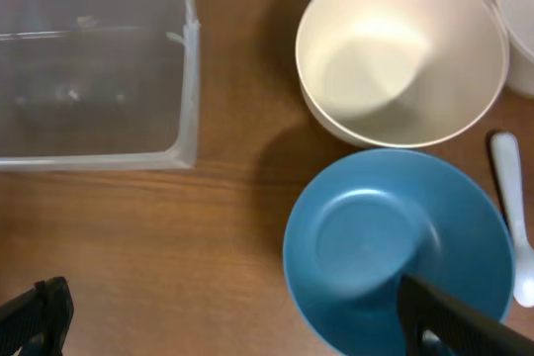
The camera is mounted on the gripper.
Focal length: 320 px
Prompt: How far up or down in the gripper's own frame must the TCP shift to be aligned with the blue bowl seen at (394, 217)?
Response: down: 9.0 cm

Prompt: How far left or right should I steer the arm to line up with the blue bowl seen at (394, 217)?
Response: right: 15.9 cm

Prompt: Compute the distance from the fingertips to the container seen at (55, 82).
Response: 35.8 cm

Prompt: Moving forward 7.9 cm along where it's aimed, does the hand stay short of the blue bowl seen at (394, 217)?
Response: yes

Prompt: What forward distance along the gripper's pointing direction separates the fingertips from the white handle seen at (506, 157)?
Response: 20.8 cm

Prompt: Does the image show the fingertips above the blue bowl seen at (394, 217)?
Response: no

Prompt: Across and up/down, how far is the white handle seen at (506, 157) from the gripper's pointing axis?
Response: right: 26.2 cm, down: 3.6 cm

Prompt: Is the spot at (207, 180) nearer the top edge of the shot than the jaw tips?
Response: yes

